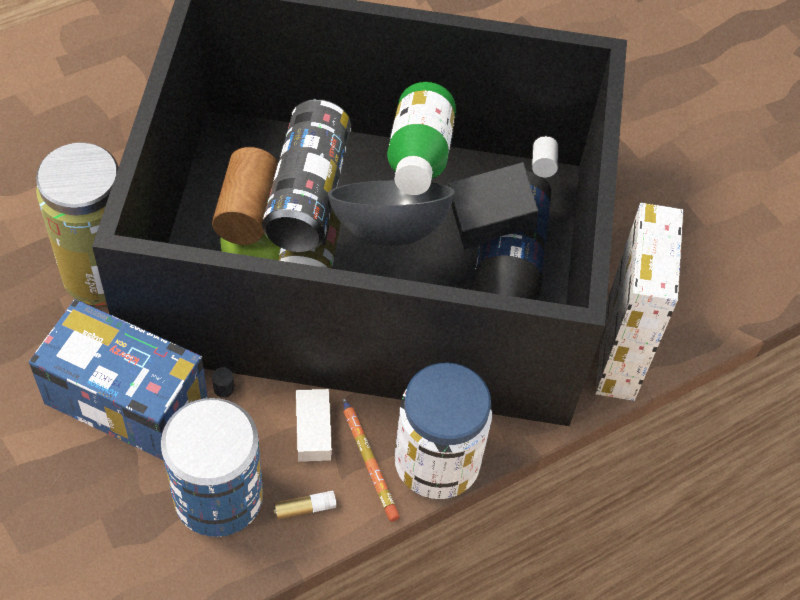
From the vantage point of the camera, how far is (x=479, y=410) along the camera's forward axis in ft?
3.38

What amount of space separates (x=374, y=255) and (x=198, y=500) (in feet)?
1.05

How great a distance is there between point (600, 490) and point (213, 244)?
106.3cm

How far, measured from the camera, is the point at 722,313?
122.8cm

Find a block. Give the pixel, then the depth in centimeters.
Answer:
[313,425], 112.3 centimeters

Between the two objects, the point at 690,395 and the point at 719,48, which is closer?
the point at 719,48

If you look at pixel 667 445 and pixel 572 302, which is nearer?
pixel 572 302

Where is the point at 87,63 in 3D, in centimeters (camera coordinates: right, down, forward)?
(-31.8, -24.1, 135.0)

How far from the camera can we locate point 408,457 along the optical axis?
1070mm

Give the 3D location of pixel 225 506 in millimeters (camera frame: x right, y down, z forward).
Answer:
(-136, 161, 1034)

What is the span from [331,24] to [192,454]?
42.2 cm

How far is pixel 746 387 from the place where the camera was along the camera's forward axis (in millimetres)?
2223

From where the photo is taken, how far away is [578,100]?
1229 millimetres

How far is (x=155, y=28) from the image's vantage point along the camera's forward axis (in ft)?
4.53

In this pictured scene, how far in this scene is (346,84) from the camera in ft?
4.13

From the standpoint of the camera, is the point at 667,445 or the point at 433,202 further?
the point at 667,445

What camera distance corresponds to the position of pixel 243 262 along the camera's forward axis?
3.371 feet

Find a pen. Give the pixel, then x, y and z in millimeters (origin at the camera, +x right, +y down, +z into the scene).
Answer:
(370, 462), at (-25, 137, 1119)

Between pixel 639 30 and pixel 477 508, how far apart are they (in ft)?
3.01
